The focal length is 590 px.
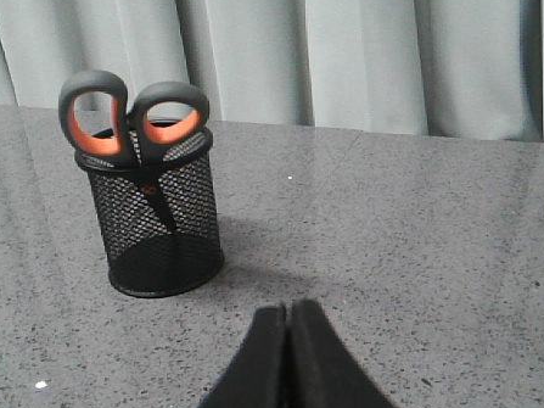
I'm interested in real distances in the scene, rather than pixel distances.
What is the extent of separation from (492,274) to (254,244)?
17.3 cm

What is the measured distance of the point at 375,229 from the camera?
46.4 centimetres

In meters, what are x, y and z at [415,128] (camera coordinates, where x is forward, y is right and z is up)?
(0.655, 0.160, 0.084)

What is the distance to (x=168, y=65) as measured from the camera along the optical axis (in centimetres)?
73.3

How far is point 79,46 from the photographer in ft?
2.622

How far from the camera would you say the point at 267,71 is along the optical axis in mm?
695

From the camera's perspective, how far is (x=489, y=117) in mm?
643

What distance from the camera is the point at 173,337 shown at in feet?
1.203

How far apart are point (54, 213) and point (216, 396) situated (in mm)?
484

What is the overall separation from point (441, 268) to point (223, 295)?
0.493 feet

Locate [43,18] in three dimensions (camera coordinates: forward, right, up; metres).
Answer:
(0.759, -0.288, 0.233)

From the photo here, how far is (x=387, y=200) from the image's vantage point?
50.6 cm

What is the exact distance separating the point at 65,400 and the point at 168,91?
0.184m

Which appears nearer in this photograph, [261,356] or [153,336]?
[261,356]

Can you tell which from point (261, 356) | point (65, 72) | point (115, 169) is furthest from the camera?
point (65, 72)

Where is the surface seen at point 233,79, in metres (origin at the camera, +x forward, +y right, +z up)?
(0.709, -0.046, 0.148)

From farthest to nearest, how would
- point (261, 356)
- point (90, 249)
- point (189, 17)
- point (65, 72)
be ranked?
point (65, 72) → point (189, 17) → point (90, 249) → point (261, 356)

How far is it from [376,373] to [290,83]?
1.441ft

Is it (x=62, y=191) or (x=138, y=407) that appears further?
(x=62, y=191)

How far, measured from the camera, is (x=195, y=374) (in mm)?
337

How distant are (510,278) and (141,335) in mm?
241

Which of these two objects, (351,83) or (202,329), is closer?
(202,329)

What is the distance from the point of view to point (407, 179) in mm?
538
